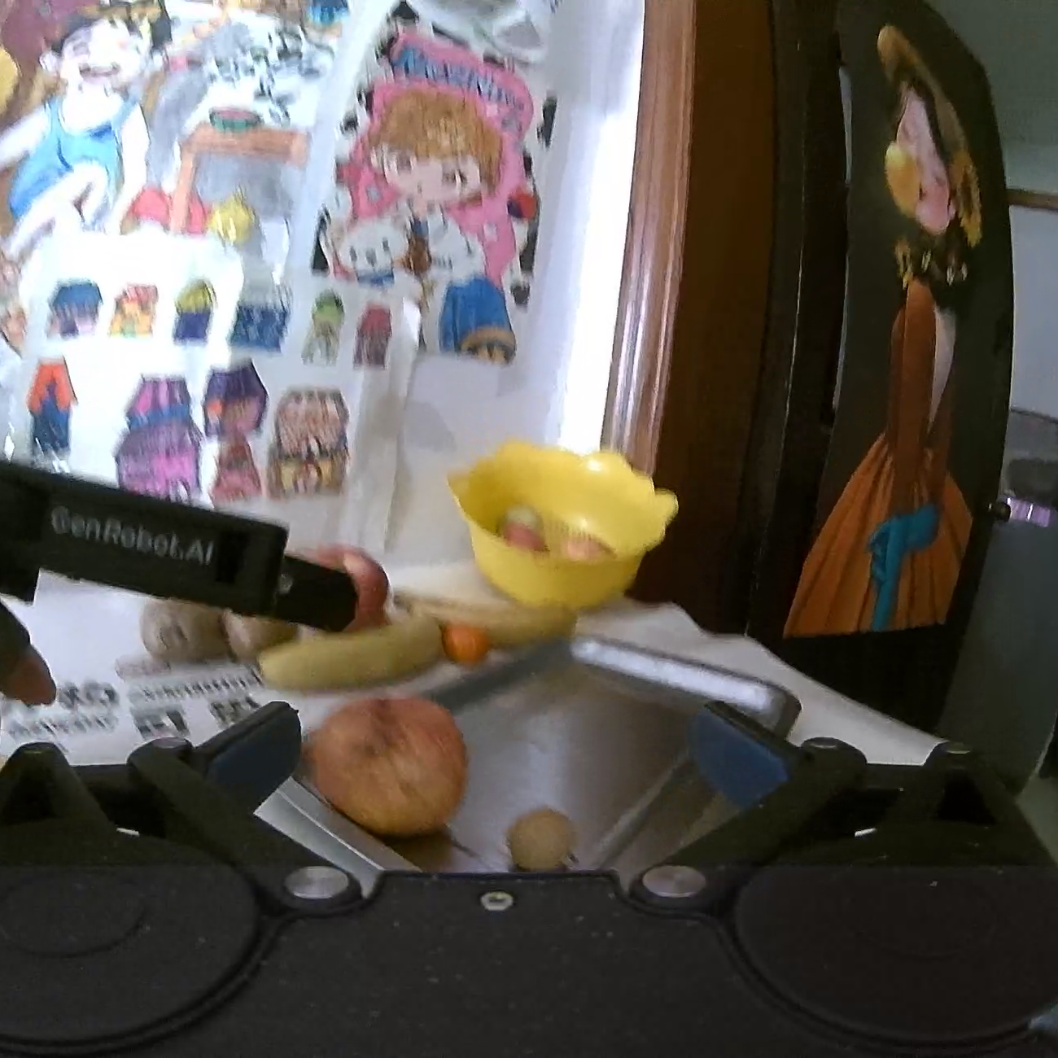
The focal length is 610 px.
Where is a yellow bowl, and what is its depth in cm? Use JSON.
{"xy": [601, 497], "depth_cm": 66.1}
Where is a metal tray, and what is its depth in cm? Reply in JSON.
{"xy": [578, 729], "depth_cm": 36.5}
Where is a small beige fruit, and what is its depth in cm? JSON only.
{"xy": [541, 839], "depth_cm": 22.8}
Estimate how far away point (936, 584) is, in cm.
102.0
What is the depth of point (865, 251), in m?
0.736
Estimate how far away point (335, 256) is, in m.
0.499
